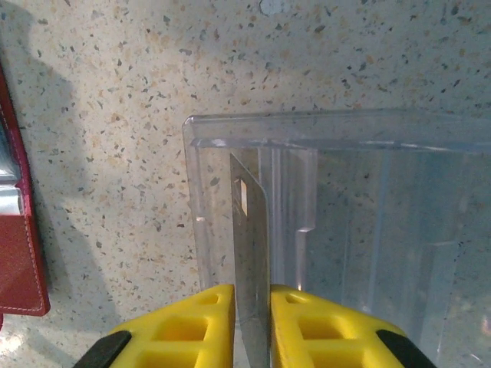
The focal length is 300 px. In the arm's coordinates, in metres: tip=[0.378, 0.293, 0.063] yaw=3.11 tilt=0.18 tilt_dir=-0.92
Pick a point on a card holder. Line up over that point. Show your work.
Card holder: pixel (23, 284)
Going straight down, the gripper lands at: (262, 230)
Gap right in the image ~ -0.128 m
Gap up in the image ~ -0.035 m
Image right, in the arm's axes = (cos(yaw), sin(yaw)) = (cos(3.11), sin(3.11)) = (-1.000, 0.032)
Image up, in the arm's axes = (-sin(yaw), cos(yaw)) = (-0.032, -1.000)
Move = gap right * image right + gap up * image up = -0.128 * (-1.000, 0.032) + (-0.035) * (-0.032, -1.000) = (0.129, 0.031) m
Target = tip + move = (0.378, 0.293) + (0.129, 0.031) = (0.507, 0.324) m
Distance to move = sqrt(0.129**2 + 0.031**2) = 0.133 m
Lined up before the move (within 0.02 m)? 0.133 >= 0.02, so no
